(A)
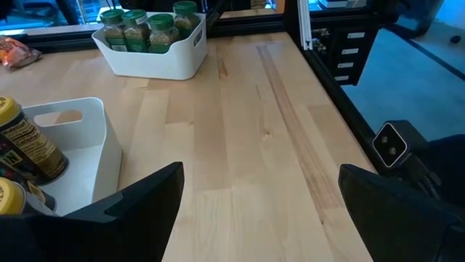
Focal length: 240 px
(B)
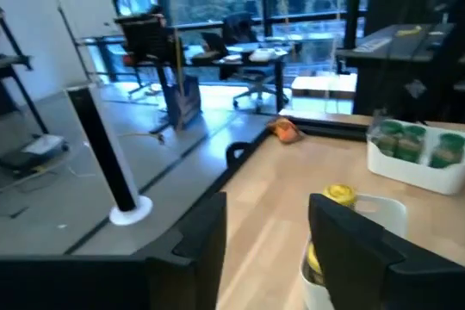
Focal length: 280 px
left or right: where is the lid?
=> Right
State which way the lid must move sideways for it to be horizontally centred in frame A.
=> Right
